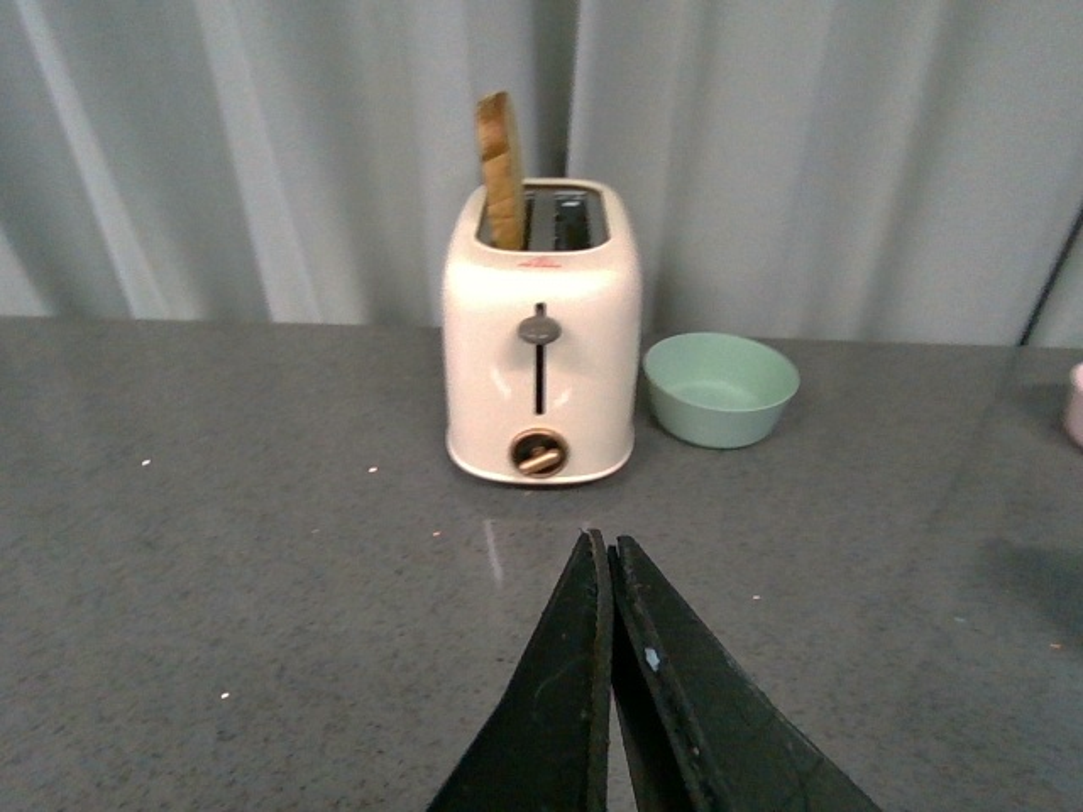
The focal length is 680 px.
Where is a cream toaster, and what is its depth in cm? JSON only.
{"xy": [538, 317], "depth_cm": 38.7}
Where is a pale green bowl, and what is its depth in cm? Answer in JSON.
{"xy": [720, 388], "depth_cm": 59.6}
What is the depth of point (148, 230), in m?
0.640
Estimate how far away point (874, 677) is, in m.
0.358
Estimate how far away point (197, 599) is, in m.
0.396
